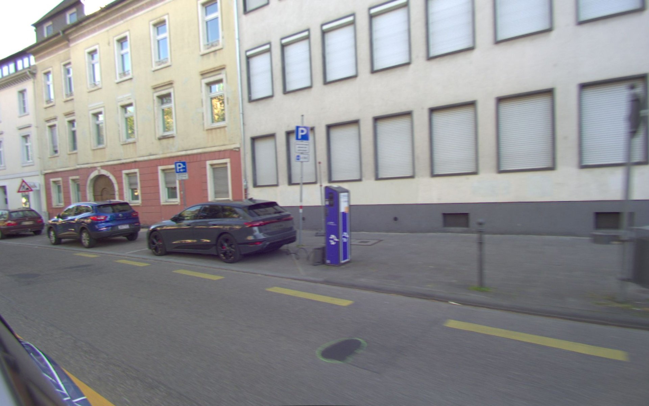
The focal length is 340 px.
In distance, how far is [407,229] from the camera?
10806 mm

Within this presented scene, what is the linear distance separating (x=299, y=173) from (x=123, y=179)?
1129cm

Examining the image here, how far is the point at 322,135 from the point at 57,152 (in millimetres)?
19973

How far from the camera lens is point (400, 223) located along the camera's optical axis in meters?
10.9

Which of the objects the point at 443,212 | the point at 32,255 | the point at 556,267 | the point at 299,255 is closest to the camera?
the point at 556,267

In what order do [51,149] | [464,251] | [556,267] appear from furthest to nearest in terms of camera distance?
[51,149] → [464,251] → [556,267]

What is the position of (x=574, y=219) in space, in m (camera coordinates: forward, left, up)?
(8.53, -6.44, -0.43)

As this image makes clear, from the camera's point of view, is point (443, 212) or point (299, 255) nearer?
point (299, 255)

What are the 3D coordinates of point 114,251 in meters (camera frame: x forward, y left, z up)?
(11.47, 6.97, -1.65)

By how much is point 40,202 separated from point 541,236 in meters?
29.9

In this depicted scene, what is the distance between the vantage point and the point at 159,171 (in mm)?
16910

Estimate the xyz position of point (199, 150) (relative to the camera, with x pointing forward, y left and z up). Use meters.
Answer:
(15.53, 5.51, 2.30)

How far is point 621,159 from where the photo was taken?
815 cm

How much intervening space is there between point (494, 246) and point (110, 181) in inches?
760

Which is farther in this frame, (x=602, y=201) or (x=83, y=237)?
(x=83, y=237)

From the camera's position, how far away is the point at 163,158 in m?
16.6

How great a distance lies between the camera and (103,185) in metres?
19.6

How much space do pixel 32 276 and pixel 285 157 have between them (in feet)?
27.1

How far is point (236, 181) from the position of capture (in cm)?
1452

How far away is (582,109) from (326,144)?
7.30 metres

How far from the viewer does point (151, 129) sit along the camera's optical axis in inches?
673

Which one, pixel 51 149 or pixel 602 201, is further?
pixel 51 149

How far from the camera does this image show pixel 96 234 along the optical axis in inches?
464
